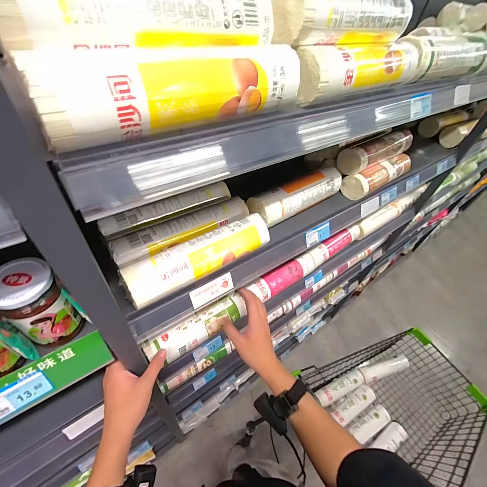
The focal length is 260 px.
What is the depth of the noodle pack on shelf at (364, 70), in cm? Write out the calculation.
Edges: (300, 75), (416, 71)
Physical span ~ 16.1 cm
Apparent span = sqrt((416 - 300)**2 + (75 - 71)**2) = 116 px
Distance from the camera = focal length * physical span / apparent span = 260 * 16.1 / 116 = 36.1 cm
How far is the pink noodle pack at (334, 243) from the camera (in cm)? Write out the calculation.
Edges: (313, 259), (359, 228)
Physical span ~ 17.6 cm
Apparent span = sqrt((359 - 313)**2 + (259 - 228)**2) = 55 px
Distance from the camera = focal length * physical span / apparent span = 260 * 17.6 / 55 = 83.2 cm
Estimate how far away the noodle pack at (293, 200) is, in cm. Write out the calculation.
Edges: (250, 213), (341, 176)
Physical span ~ 21.1 cm
Apparent span = sqrt((341 - 250)**2 + (213 - 176)**2) = 98 px
Distance from the camera = focal length * physical span / apparent span = 260 * 21.1 / 98 = 56.0 cm
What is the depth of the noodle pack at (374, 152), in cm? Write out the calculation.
Edges: (336, 167), (412, 139)
Physical span ~ 20.5 cm
Apparent span = sqrt((412 - 336)**2 + (167 - 139)**2) = 81 px
Distance from the camera = focal length * physical span / apparent span = 260 * 20.5 / 81 = 65.8 cm
